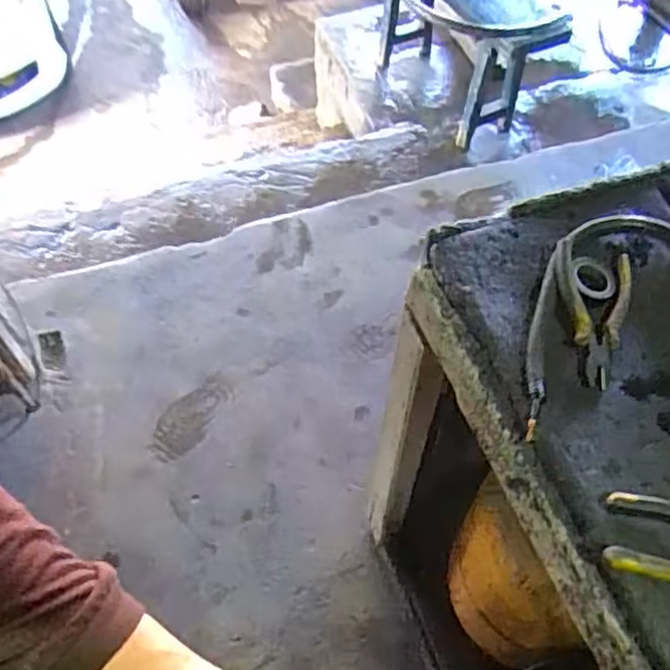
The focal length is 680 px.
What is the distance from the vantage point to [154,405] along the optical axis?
1426mm

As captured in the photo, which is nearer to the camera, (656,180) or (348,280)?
(656,180)

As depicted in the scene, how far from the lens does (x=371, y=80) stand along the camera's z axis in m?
2.21

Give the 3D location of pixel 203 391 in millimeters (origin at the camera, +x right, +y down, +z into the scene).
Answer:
(-269, 122, 1429)

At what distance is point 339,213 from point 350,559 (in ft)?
2.77

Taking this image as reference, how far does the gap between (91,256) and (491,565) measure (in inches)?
54.45

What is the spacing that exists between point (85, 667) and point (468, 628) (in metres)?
0.75

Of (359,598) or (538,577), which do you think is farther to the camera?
(359,598)

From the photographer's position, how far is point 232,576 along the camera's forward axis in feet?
4.12

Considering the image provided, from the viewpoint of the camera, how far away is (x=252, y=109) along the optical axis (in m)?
2.73

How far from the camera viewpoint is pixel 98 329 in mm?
1519

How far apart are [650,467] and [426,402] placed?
1.007 ft

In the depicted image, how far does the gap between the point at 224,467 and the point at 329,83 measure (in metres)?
1.55

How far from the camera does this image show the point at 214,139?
269.5 centimetres

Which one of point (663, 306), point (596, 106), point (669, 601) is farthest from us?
point (596, 106)

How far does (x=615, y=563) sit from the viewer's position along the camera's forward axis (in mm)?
492

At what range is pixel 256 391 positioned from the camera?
142.2 cm

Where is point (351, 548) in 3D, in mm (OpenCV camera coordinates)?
(31, 399, 1230)

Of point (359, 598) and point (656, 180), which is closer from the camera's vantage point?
point (656, 180)

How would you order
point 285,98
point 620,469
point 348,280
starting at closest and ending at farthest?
point 620,469, point 348,280, point 285,98

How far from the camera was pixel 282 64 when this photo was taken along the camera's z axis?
272.0cm

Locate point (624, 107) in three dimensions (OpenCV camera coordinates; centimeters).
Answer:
(88.0, -68.0, 204.9)

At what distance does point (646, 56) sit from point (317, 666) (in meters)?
2.16
